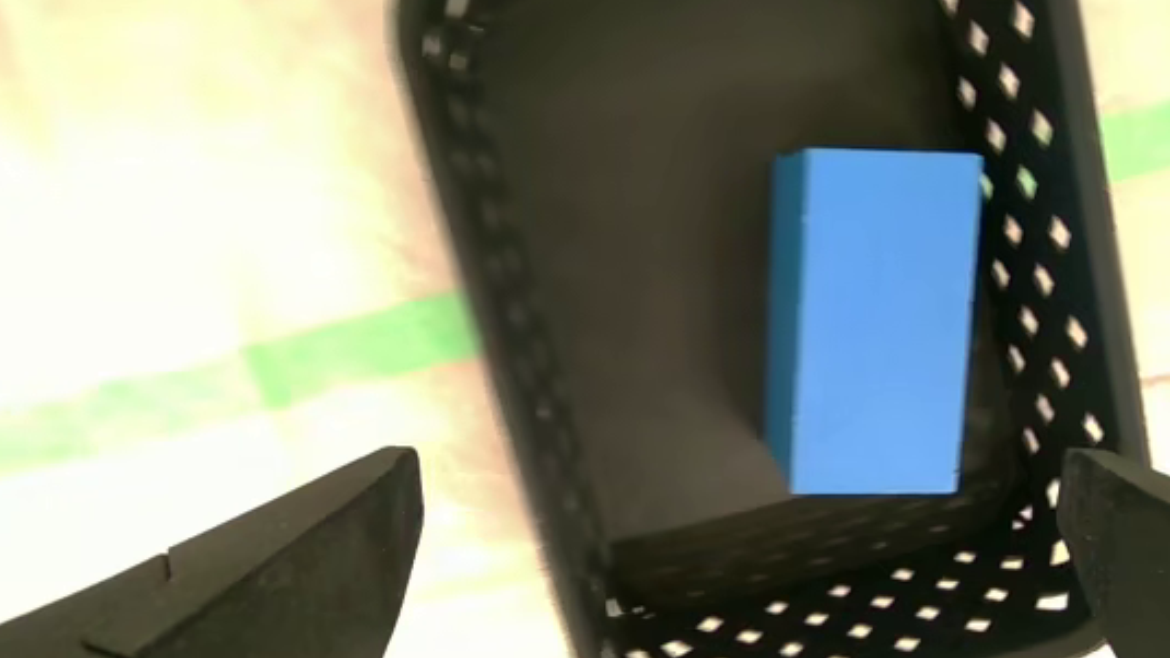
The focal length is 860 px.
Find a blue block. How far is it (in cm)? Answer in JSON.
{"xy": [871, 291], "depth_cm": 19.7}
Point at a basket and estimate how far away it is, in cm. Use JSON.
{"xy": [648, 20], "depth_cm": 22.5}
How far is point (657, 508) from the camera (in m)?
0.248
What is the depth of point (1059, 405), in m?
0.218
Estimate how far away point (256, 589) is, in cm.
7.1
